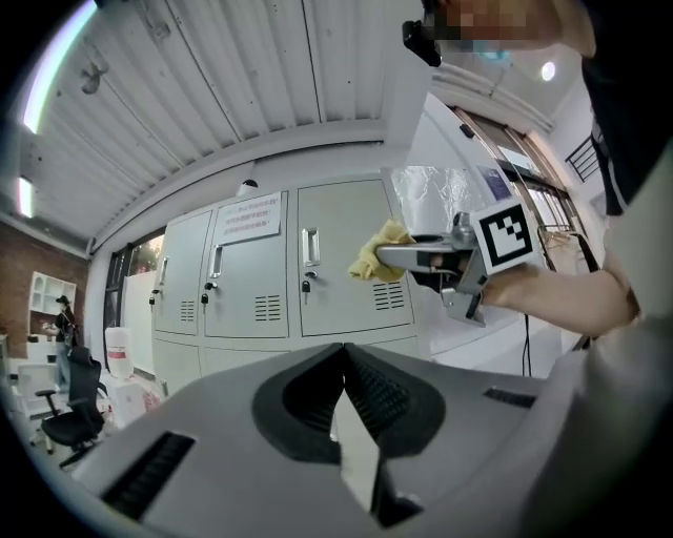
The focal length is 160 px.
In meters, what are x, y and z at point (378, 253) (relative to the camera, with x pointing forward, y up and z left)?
(0.218, 0.020, -0.054)

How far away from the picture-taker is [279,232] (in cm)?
41.6

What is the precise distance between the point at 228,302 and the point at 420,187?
736 millimetres

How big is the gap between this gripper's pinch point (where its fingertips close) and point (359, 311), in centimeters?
25.1

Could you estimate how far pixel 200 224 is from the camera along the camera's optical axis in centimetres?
45.0

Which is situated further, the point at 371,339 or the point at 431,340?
the point at 431,340

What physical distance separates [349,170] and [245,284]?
105.2 cm

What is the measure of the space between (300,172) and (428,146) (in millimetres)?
1152

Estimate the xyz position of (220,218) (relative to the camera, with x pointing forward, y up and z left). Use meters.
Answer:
(0.448, 0.168, 0.399)

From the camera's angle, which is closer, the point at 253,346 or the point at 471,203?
the point at 253,346

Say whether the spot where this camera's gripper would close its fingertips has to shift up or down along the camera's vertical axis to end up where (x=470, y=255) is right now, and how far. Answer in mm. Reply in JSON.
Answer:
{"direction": "up", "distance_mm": 67}

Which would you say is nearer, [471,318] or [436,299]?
[471,318]

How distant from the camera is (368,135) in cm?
103.0

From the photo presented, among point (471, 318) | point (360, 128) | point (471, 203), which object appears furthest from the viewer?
point (360, 128)

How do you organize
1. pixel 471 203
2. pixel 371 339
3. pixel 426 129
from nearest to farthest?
pixel 371 339 < pixel 471 203 < pixel 426 129

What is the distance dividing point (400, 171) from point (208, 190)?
1.65 metres

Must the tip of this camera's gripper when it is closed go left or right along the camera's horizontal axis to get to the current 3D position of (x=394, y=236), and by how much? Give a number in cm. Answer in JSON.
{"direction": "right", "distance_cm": 7.1}

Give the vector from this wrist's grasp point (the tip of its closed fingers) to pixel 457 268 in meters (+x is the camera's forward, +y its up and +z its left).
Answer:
(0.052, 0.053, -0.132)

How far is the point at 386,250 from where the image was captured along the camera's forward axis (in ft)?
0.69

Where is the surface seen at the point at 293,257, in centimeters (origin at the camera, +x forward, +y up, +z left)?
(39.5, 2.6, 11.6)

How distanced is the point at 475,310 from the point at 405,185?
51.3 cm

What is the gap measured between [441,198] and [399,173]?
0.609ft

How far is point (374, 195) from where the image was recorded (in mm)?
433

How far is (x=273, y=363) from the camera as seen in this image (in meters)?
0.08

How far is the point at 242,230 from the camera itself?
42.5cm

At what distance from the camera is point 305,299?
14.42 inches

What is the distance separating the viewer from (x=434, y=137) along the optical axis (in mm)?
1142
